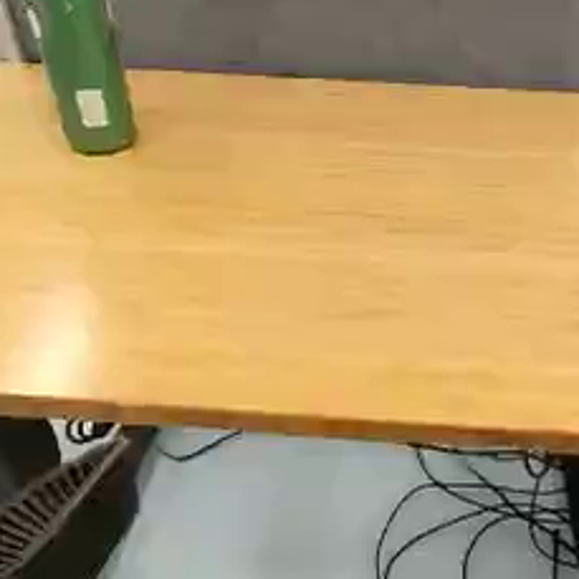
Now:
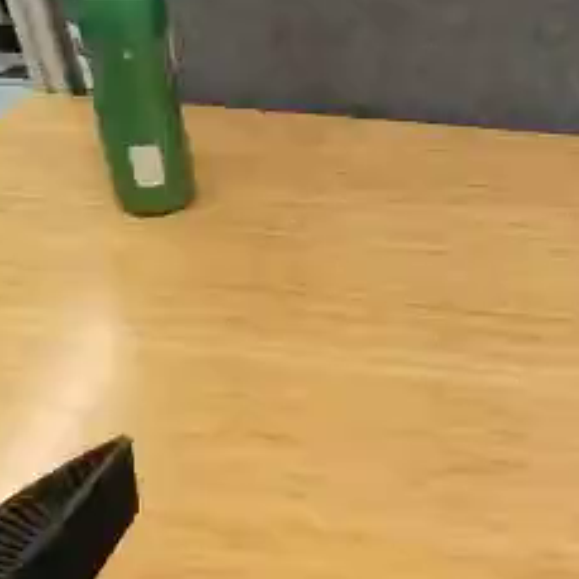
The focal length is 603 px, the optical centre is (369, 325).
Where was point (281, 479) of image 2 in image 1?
[203, 327]
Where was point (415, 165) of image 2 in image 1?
[331, 113]
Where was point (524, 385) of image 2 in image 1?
[402, 263]
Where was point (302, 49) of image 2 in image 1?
[230, 16]
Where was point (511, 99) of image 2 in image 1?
[417, 58]
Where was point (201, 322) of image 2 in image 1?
[140, 229]
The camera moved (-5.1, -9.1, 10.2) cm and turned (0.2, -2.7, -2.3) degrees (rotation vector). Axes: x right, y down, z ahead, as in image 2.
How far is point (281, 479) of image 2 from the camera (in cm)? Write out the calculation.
Match in image 1: (203, 327)
Lens distortion: small
Without the rotation = (203, 327) rotated by (-0.2, 2.7, 2.3) degrees = (233, 323)
Parallax in y = 323 − 479 = -156 px
Pixels from centre = 323 − 325 = -2 px
Depth = (focal length × move down − pixels from centre × move ahead) / parallax = (603 × (-9.1) − (-2) × 10.2) / (-156) = (-5487.3 − (-20.4)) / (-156) = -5466.9 / (-156) = 35.0 cm
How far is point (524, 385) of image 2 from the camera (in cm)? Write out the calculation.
Match in image 1: (402, 263)
Lens distortion: small
Without the rotation = (402, 263) rotated by (-0.2, 2.7, 2.3) degrees = (433, 267)
Parallax in y = 267 − 385 = -118 px
Pixels from centre = 267 − 325 = -58 px
Depth = (focal length × move down − pixels from centre × move ahead) / parallax = (603 × (-9.1) − (-58) × 10.2) / (-118) = (-5487.3 − (-591.6)) / (-118) = -4895.7 / (-118) = 41.5 cm
